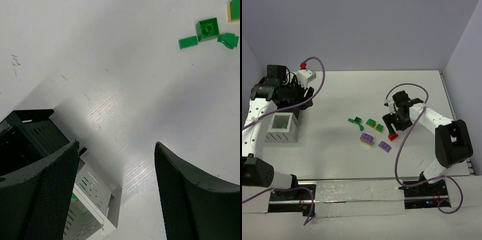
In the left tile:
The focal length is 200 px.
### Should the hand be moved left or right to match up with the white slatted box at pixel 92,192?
Left

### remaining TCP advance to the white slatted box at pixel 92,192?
26 mm

